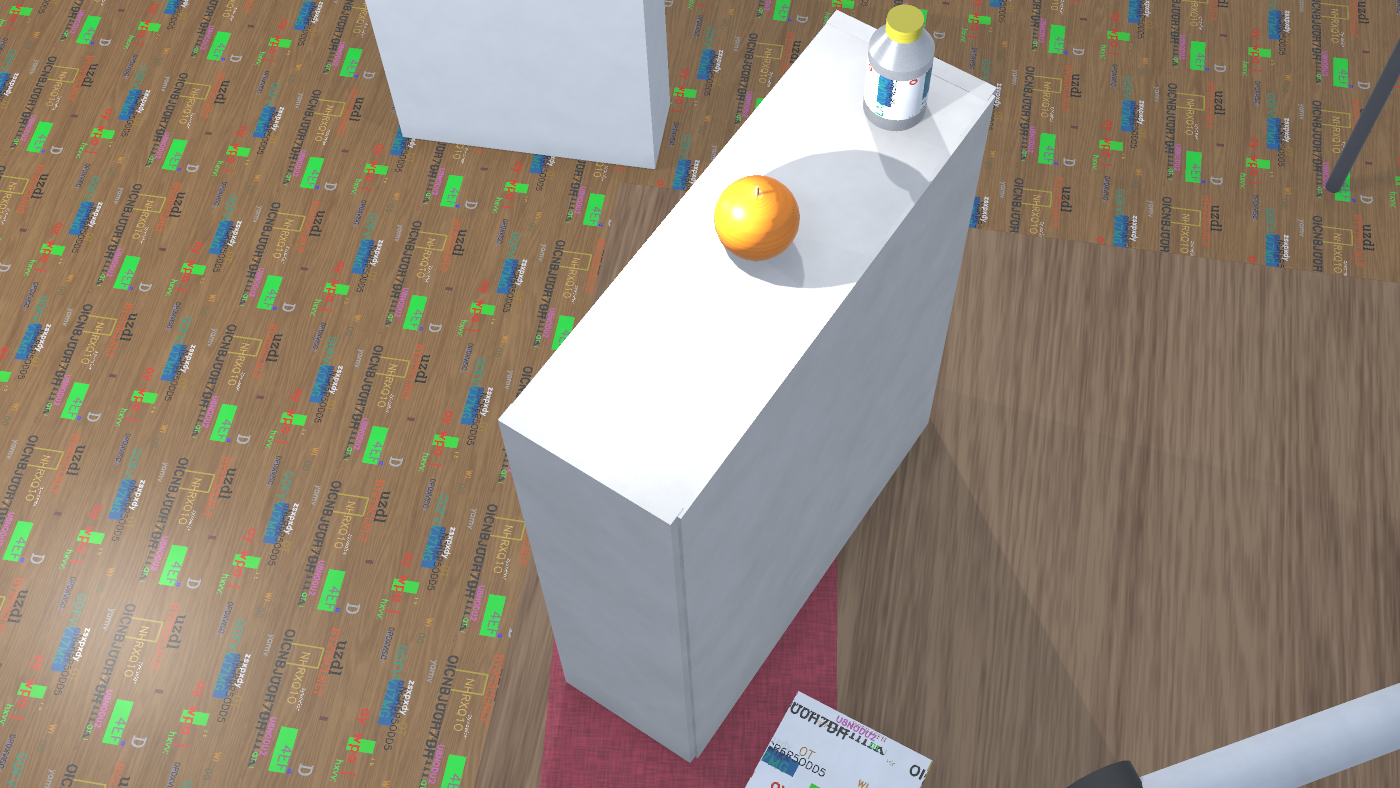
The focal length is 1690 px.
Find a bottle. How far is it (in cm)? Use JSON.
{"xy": [898, 70], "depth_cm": 137.7}
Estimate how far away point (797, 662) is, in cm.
183.6
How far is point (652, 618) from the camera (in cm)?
147.2
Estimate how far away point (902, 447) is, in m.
1.913
